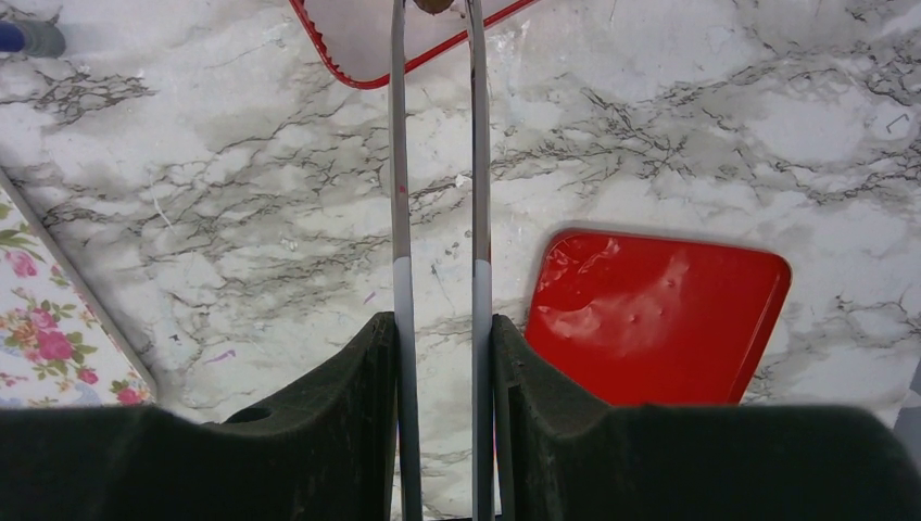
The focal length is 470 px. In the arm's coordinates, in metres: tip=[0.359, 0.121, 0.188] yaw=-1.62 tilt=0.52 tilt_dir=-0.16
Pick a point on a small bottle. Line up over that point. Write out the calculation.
Small bottle: pixel (29, 37)
Spot straight below the gripper: (440, 201)
Gap right in the image ~ -0.209 m
Gap up in the image ~ 0.098 m
Image right, in the arm's axes = (cos(yaw), sin(yaw)) = (cos(-1.62), sin(-1.62)) = (-0.049, -0.999)
Image up, in the arm's axes = (-sin(yaw), cos(yaw)) = (0.999, -0.049)
Move = gap right * image right + gap up * image up = -0.209 * (-0.049, -0.999) + 0.098 * (0.999, -0.049) = (0.108, 0.204) m
Target = tip + move = (0.359, 0.121) + (0.108, 0.204) = (0.467, 0.325) m
Length of the move = sqrt(0.108**2 + 0.204**2) = 0.231 m
Lined up already (within 0.02 m)? 0.231 >= 0.02, so no
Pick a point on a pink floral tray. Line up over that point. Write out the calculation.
Pink floral tray: pixel (68, 366)
Spot straight below the gripper: (440, 201)
Gap right in the image ~ -0.273 m
Gap up in the image ~ -0.114 m
Image right, in the arm's axes = (cos(yaw), sin(yaw)) = (cos(-1.62), sin(-1.62)) = (-0.049, -0.999)
Image up, in the arm's axes = (-sin(yaw), cos(yaw)) = (0.999, -0.049)
Move = gap right * image right + gap up * image up = -0.273 * (-0.049, -0.999) + (-0.114) * (0.999, -0.049) = (-0.101, 0.278) m
Target = tip + move = (0.359, 0.121) + (-0.101, 0.278) = (0.258, 0.399) m
Length of the move = sqrt((-0.101)**2 + 0.278**2) = 0.296 m
Lined up already (within 0.02 m)? 0.296 >= 0.02, so no
